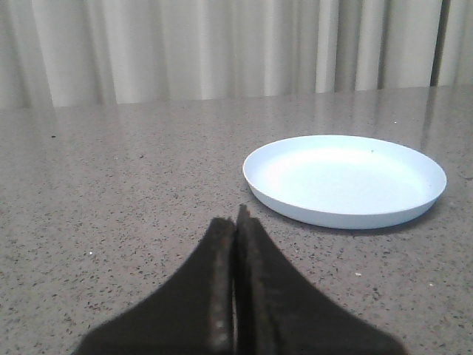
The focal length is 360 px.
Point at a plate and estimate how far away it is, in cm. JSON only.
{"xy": [334, 181], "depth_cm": 36.4}
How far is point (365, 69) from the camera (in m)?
0.756
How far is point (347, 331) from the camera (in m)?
0.062
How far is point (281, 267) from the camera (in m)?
0.087
